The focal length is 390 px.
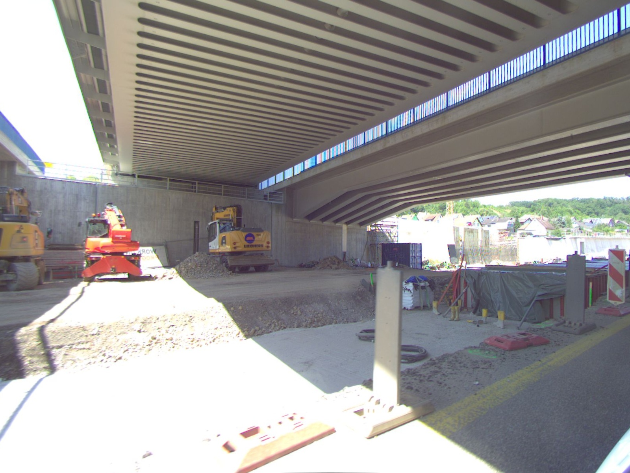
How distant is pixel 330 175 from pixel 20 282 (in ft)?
66.7

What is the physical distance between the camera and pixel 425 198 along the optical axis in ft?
101

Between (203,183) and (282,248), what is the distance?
346 inches

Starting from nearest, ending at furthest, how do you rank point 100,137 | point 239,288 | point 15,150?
point 239,288 → point 15,150 → point 100,137

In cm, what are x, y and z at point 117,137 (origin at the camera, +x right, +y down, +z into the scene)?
(-1036, -501, 2100)

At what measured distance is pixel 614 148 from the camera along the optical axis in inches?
605

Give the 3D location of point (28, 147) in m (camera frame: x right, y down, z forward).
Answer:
(-18.39, -5.49, 25.87)

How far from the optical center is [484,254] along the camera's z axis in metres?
56.4

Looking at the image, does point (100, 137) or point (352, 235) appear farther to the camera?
point (352, 235)

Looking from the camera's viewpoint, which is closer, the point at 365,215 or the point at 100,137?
the point at 100,137

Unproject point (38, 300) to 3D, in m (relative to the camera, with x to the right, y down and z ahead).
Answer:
(-8.77, 1.96, 12.84)

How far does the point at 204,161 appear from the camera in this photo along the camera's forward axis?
86.6 feet

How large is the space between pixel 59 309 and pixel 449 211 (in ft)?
246

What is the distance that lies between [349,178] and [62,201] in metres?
18.7

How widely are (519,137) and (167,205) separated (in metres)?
23.7

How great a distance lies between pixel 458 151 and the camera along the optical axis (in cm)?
1844

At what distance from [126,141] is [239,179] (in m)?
12.0

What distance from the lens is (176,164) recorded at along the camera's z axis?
2751 cm

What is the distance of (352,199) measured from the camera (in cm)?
3133

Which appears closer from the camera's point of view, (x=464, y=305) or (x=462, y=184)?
(x=464, y=305)

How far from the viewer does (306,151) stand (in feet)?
75.2

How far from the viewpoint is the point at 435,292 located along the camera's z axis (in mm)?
13724

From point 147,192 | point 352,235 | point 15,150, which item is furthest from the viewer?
point 352,235
